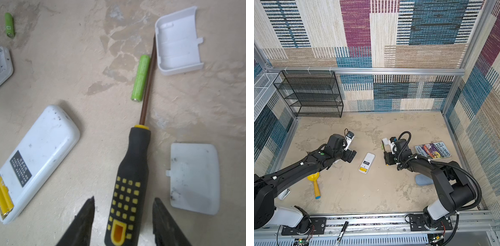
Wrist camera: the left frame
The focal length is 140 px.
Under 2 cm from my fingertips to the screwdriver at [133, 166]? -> nope
